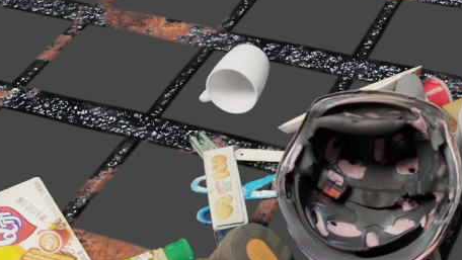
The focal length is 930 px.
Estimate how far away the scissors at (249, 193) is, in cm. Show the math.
Opposite edges: (190, 186), (272, 183)
Actual span across the line of sight ≈ 11.4 cm
Span in the image = √((272 - 190)² + (186 - 183)²) = 82 px
Distance = focal length × actual span / span in the image = 930 × 11.4 / 82 = 129.3 cm
